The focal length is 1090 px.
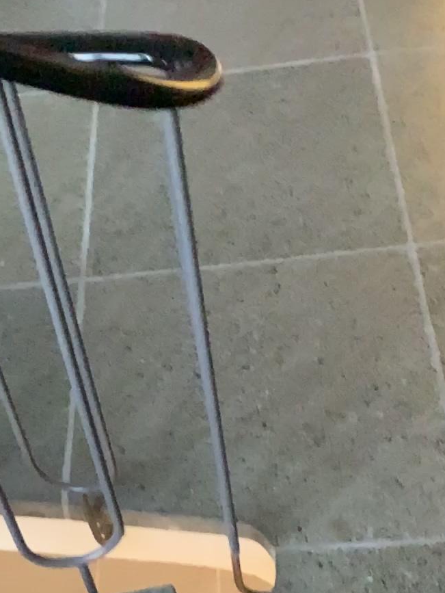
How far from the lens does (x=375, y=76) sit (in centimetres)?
269

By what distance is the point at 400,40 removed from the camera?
279 centimetres

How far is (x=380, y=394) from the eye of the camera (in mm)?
1979

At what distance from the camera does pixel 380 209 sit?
2343 mm

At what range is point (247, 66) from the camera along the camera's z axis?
9.15 feet

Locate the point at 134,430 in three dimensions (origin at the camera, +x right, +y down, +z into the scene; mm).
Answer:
(-160, 244, 1971)

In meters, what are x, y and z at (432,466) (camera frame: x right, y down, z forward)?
(0.35, 0.29, 1.85)

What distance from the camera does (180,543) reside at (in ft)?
6.01

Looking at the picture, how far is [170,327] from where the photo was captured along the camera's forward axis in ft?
7.07

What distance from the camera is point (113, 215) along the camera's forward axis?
2348 millimetres

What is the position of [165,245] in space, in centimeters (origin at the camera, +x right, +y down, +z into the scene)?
(-12, -11, 230)

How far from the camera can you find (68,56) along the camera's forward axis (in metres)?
1.01
